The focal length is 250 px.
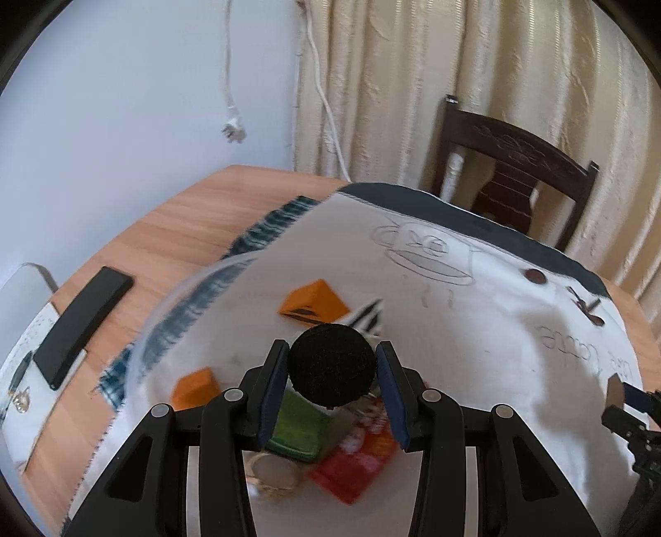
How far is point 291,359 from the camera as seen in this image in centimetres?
11.3

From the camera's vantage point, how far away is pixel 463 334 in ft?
0.690

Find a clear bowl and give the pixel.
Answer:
(173, 313)

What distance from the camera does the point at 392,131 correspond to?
1.739ft

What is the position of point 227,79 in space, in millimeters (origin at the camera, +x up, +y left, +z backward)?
(432, 224, -387)

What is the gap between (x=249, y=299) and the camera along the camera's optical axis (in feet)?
0.717

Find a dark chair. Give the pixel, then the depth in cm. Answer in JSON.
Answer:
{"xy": [516, 174], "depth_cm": 42.1}

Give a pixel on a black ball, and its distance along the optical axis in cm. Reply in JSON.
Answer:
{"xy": [332, 364], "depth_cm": 11.2}

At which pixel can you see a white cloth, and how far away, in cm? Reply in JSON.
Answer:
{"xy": [475, 331], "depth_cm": 21.4}

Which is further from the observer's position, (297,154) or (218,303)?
(297,154)

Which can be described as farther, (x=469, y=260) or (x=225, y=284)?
(x=469, y=260)

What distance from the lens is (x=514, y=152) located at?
1.302 feet

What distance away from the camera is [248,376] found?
0.296 feet

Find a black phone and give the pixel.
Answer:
(83, 326)

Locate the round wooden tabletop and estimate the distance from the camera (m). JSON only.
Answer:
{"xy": [173, 231], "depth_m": 0.306}

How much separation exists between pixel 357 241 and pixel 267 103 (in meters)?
0.521

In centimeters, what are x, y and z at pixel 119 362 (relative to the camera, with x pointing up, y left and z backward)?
(-6.9, 17.8, -14.9)

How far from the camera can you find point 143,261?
25.4cm

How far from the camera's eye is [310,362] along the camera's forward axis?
0.367 feet

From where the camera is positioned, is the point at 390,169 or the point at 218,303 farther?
the point at 390,169

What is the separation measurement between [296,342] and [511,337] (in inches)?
8.71

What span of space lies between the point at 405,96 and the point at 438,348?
0.549m

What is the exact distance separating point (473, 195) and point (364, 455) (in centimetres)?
61.7
